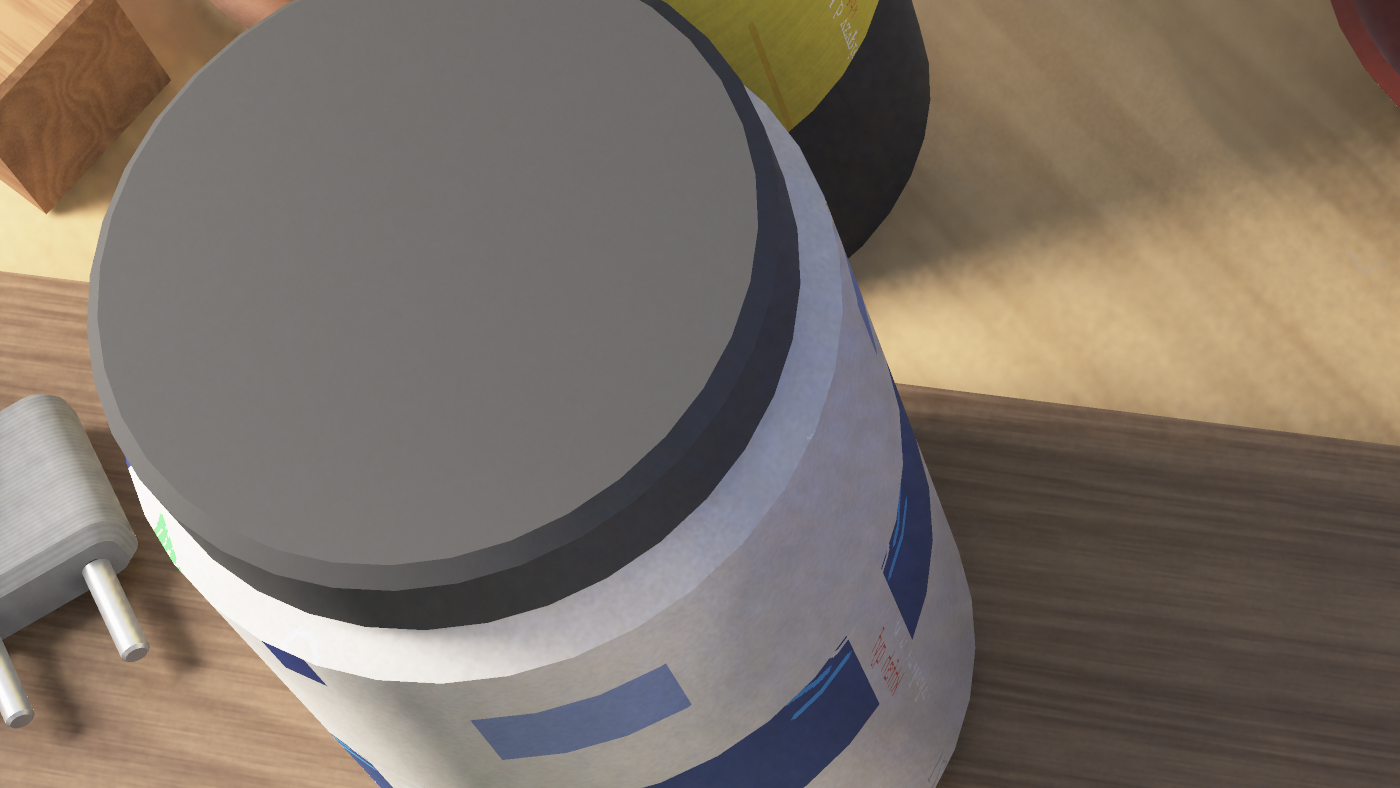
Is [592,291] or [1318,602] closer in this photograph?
[592,291]

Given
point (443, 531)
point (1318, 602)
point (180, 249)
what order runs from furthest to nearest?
1. point (1318, 602)
2. point (180, 249)
3. point (443, 531)

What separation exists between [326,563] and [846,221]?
0.527 feet

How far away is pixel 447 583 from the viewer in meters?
0.34

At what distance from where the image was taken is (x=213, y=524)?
0.35 m

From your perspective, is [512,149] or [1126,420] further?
[1126,420]

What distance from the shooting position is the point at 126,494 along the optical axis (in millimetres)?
499

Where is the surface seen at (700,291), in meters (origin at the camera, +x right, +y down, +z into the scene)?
(0.000, -0.011, 0.345)

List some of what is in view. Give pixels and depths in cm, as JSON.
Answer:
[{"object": "jar", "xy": [528, 406], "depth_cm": 34.3}]

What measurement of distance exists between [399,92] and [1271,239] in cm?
16.2

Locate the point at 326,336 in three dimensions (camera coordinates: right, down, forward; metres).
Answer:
(-0.039, -0.006, 0.352)

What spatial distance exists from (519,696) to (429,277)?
46mm

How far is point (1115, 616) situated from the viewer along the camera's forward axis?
0.46 m

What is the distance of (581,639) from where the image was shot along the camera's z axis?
0.35 m

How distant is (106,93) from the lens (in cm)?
52.0

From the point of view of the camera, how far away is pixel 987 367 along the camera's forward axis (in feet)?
1.57

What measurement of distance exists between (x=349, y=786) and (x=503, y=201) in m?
0.14

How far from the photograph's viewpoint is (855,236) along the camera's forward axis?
489mm
